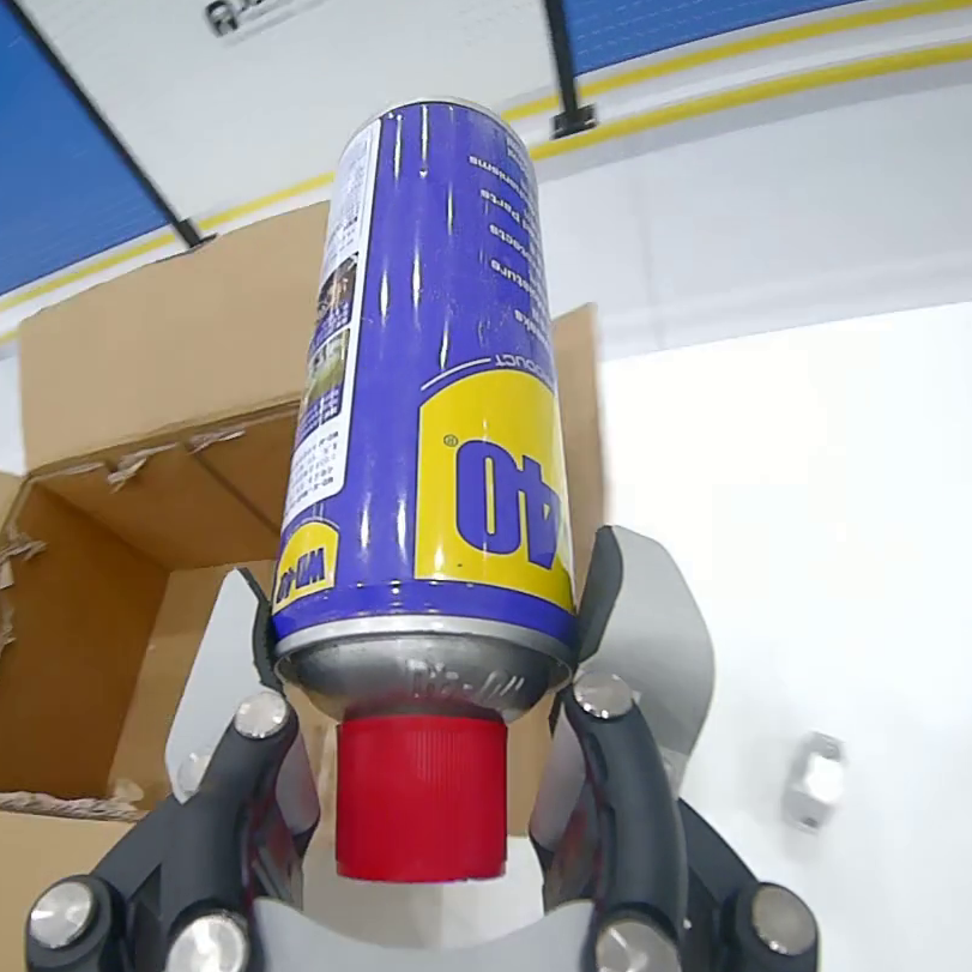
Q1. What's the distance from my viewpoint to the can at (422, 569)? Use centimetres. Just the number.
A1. 9.5

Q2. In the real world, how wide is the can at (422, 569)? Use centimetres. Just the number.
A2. 5.5

